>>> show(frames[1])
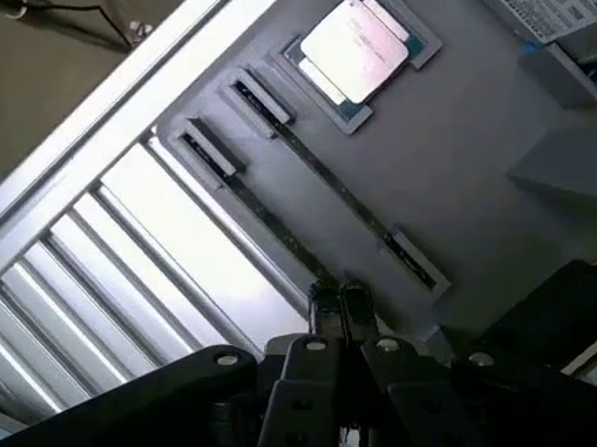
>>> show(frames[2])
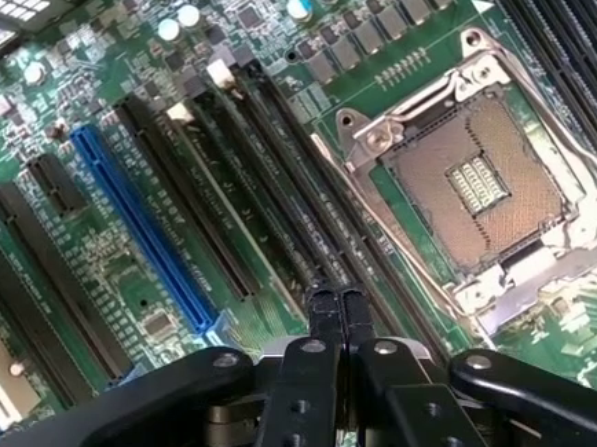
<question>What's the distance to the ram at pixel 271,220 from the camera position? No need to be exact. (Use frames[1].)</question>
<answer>11 in.</answer>
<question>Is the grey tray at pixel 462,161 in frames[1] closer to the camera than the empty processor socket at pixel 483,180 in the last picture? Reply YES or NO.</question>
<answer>NO.</answer>
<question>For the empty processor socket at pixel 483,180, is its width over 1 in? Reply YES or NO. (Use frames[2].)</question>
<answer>YES.</answer>
